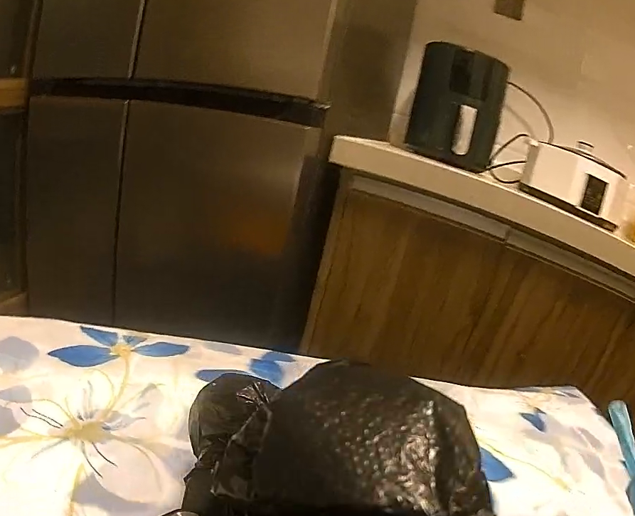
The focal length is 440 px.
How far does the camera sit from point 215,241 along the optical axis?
754mm

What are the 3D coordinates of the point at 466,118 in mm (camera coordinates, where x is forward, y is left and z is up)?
(943, -346, 329)

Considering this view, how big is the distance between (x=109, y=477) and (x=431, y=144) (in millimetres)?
980

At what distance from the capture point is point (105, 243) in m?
0.835

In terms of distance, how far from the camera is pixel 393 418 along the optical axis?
0.061 metres

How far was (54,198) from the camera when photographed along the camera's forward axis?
859mm

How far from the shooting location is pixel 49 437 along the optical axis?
185mm

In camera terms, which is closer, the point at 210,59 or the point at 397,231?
the point at 210,59

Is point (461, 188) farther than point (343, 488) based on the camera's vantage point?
Yes

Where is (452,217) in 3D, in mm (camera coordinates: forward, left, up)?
(751, -238, 76)

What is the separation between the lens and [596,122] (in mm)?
1065

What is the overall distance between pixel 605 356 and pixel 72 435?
2.824 feet

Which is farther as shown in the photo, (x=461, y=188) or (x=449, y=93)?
(x=449, y=93)

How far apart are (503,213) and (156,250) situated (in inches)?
24.78

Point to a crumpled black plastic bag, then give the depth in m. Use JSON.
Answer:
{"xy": [356, 478], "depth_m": 0.053}

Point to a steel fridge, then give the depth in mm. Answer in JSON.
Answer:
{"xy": [185, 99], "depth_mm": 704}

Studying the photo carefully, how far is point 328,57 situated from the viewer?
636 millimetres

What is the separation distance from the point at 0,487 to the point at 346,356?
770 millimetres

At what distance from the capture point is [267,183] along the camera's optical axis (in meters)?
0.699
